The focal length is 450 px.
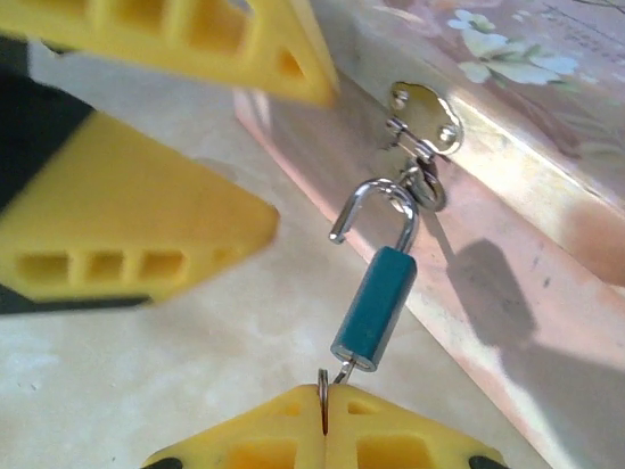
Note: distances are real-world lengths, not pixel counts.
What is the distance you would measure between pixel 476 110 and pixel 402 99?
2.2 cm

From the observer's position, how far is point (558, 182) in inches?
3.27

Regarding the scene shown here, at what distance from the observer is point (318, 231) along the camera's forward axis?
0.18 m

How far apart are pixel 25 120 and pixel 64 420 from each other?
0.09 meters

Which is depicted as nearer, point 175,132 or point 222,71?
point 222,71

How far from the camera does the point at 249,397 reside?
13.7cm

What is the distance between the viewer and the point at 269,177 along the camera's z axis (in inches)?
7.71

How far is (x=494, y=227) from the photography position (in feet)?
0.34

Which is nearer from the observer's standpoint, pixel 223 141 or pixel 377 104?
pixel 377 104

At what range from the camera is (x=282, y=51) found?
0.08 metres

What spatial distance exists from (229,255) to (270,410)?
4.3 cm

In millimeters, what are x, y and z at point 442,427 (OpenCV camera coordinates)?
(21, 31, 72)

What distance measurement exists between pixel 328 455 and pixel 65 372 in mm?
109

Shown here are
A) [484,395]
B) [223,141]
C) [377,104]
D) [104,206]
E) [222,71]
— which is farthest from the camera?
[223,141]

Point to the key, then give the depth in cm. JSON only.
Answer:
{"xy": [326, 397], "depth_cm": 8.3}

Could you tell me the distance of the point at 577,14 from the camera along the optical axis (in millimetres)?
123

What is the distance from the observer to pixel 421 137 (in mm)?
109

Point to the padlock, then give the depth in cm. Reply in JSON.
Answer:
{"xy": [372, 303], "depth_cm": 9.9}

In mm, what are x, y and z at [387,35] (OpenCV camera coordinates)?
(18, -48, 107)
